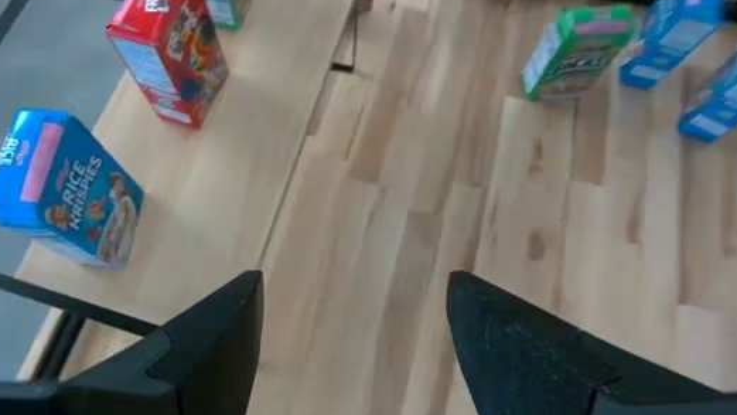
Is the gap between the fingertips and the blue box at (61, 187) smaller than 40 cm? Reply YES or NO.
YES
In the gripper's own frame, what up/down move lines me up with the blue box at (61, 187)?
3.0 cm down
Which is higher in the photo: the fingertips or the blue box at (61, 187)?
the blue box at (61, 187)
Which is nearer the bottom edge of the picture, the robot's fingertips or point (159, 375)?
point (159, 375)
